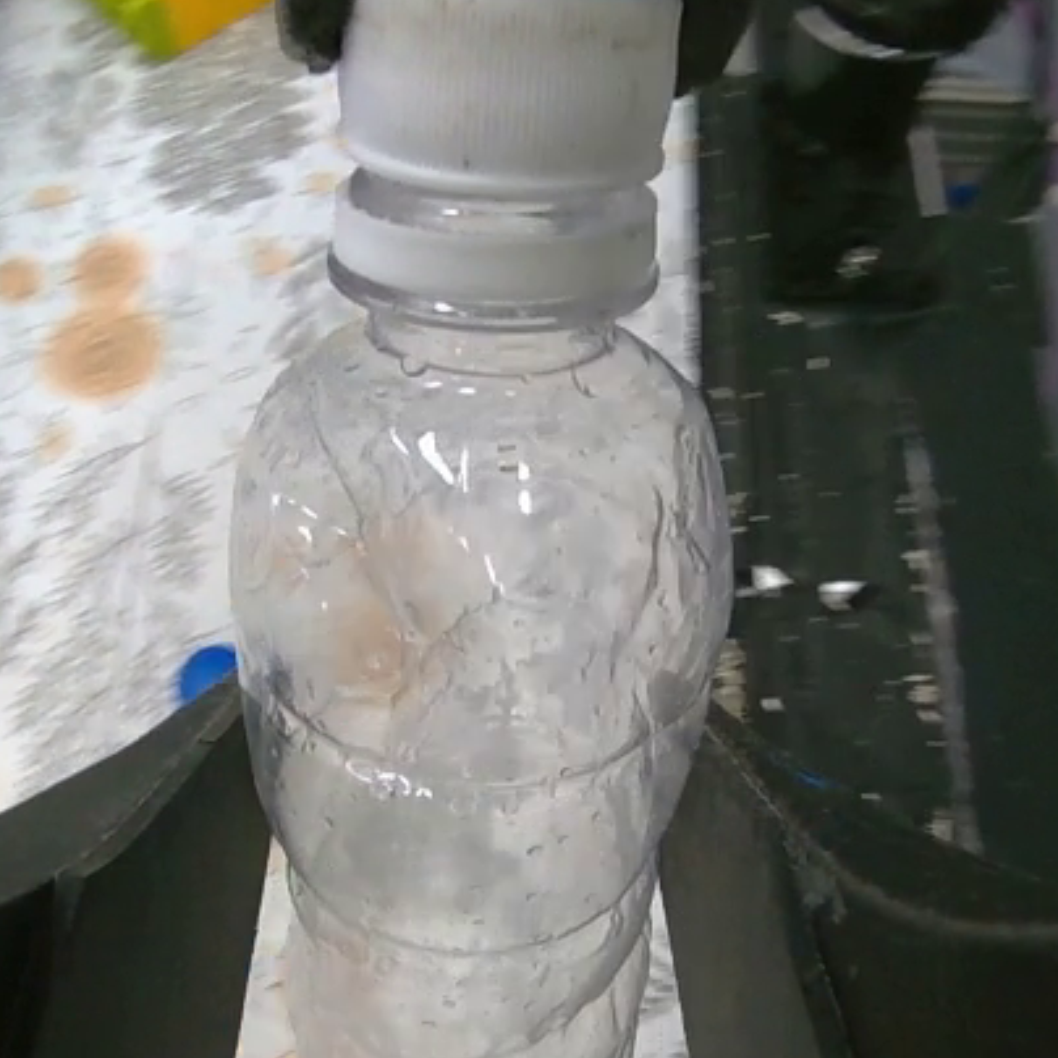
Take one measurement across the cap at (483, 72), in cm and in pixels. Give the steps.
Physical size ≈ 2.6 cm
Endpoints: (342, 61), (671, 87)
Apparent size = √((671 - 342)² + (87 - 61)²) = 330 px
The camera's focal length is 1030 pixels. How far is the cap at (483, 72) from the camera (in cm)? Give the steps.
Distance = focal length · physical size / apparent size = 1030 · 2.6 / 330 = 8.1 cm
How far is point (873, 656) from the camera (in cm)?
36.4
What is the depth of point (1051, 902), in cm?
7.0
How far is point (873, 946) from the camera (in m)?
0.062
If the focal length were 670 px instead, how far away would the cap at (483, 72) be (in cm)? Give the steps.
Distance = focal length · physical size / apparent size = 670 · 2.6 / 330 = 5.3 cm
